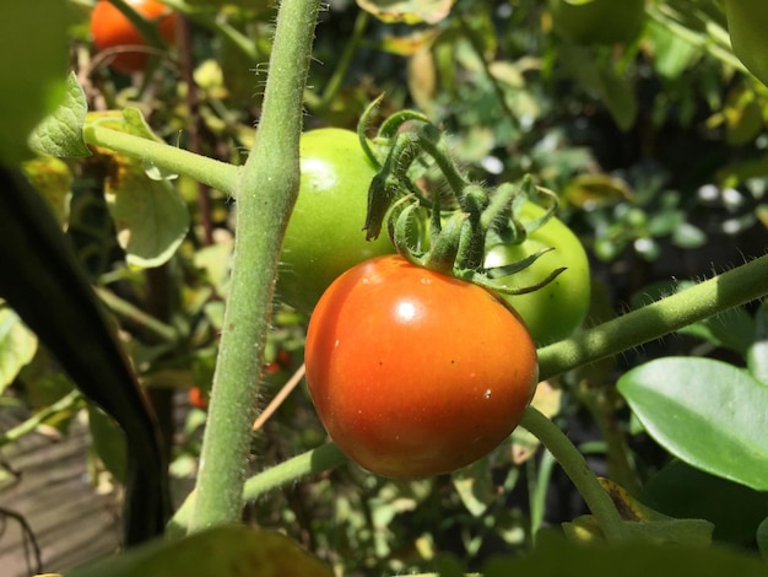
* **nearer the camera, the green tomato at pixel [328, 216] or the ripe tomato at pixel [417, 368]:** the ripe tomato
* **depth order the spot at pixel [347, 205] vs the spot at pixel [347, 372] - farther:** the spot at pixel [347, 205]
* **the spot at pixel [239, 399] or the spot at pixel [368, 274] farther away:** the spot at pixel [368, 274]
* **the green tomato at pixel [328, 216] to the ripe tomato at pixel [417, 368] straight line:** 6 centimetres
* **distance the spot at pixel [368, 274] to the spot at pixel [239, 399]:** 5 centimetres
